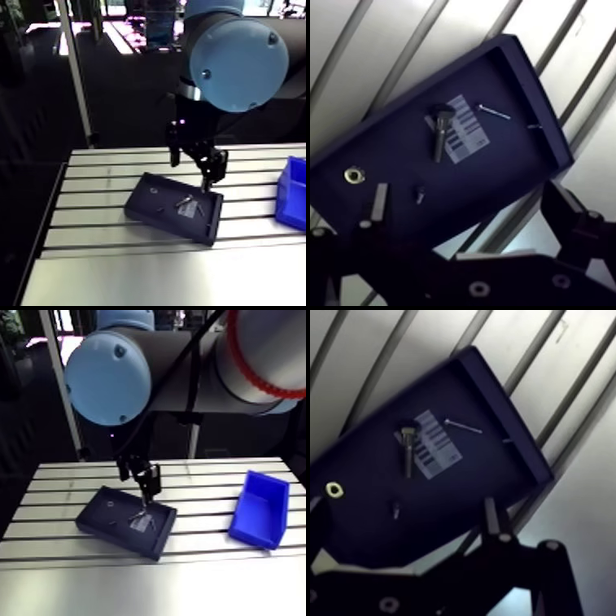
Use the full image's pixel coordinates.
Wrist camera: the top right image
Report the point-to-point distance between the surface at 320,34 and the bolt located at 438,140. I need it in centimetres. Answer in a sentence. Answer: The actual distance between the surface at 320,34 and the bolt located at 438,140 is close to 12.8 cm.
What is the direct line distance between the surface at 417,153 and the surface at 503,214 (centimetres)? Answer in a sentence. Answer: Going straight from the surface at 417,153 to the surface at 503,214 covers 11.3 cm.
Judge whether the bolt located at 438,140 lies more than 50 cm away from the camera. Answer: no
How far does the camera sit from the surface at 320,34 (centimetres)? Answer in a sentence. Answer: The surface at 320,34 has a depth from the camera of 21.3 cm.
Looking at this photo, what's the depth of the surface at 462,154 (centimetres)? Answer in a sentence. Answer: Looking through the camera, the surface at 462,154 is about 27.0 cm away.
